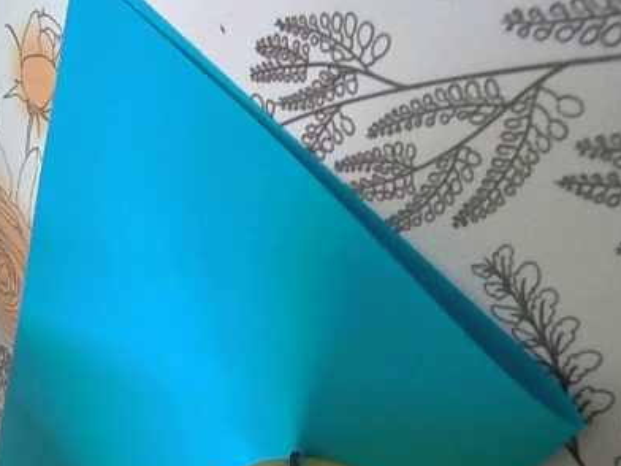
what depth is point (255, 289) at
The estimated depth of point (255, 289) from the camera is 3.5 in.

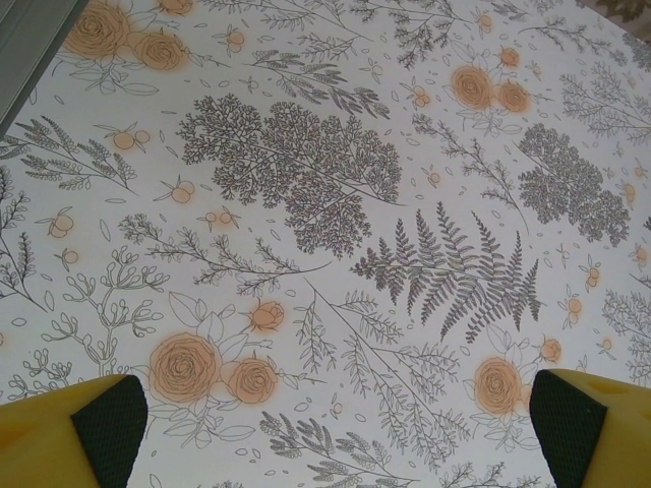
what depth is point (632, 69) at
The estimated depth of point (632, 69) from the camera is 15.5 in.

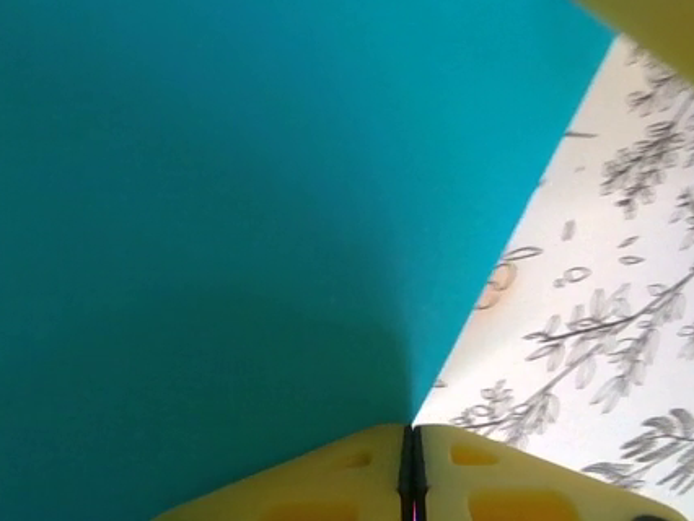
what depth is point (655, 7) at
The estimated depth of point (655, 7) from the camera is 2.6 in.

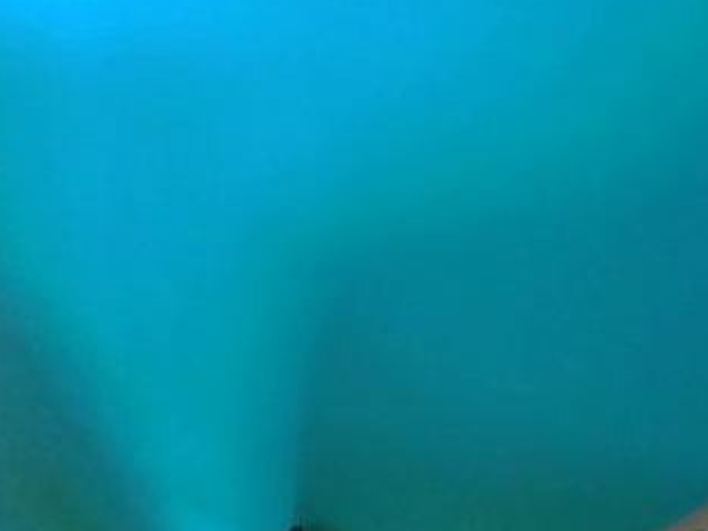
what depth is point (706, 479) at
The estimated depth of point (706, 479) from the camera is 2.6 in.

